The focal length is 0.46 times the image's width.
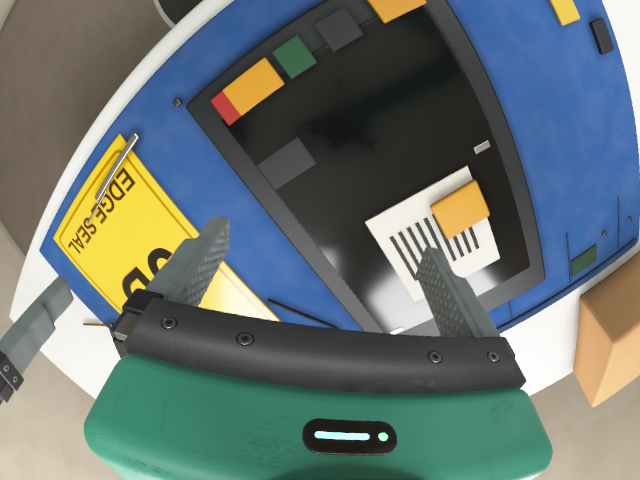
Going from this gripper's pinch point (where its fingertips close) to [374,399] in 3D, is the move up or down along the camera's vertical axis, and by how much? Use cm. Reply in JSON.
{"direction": "down", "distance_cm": 3.1}

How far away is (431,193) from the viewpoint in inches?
11.85

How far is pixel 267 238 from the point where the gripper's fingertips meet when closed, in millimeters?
206

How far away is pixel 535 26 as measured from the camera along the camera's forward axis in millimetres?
205

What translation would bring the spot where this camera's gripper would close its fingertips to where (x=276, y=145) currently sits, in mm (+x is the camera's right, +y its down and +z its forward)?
(-48, -100, 123)

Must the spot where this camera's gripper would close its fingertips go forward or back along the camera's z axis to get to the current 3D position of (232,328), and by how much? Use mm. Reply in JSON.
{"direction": "back", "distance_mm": 93}

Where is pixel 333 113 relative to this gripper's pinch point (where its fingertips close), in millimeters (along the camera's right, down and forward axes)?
(9, -127, 105)

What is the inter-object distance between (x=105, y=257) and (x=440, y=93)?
513mm

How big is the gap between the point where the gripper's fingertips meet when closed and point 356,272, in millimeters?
203

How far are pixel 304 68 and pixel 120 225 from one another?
12.77 inches

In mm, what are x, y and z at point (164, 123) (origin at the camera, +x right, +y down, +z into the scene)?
(-179, -134, 290)

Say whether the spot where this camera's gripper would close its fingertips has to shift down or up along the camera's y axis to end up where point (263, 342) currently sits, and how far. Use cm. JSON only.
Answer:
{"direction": "down", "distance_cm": 2.1}

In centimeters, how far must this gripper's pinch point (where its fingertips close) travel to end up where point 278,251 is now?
21.0

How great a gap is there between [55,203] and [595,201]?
85.1 centimetres

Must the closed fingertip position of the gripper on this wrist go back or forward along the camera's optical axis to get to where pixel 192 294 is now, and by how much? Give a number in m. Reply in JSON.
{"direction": "back", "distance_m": 0.054}

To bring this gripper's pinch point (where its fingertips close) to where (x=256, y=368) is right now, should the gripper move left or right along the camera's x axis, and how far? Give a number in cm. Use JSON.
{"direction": "left", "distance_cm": 1.9}

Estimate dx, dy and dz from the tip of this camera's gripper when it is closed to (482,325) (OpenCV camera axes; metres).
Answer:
(0.062, 0.031, -0.060)

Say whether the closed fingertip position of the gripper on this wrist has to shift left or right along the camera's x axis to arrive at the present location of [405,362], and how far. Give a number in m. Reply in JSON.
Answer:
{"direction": "right", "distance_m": 0.018}

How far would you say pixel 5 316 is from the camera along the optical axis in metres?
1.115

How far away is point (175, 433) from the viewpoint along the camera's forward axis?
0.140 feet
